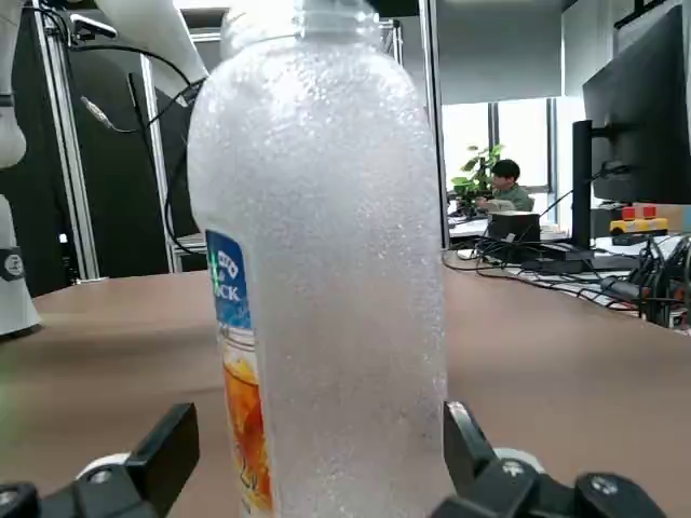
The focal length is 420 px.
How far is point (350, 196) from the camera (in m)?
0.115
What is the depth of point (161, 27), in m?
0.578
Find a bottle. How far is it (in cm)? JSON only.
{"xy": [325, 271], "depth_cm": 11.6}
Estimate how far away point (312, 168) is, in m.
0.111
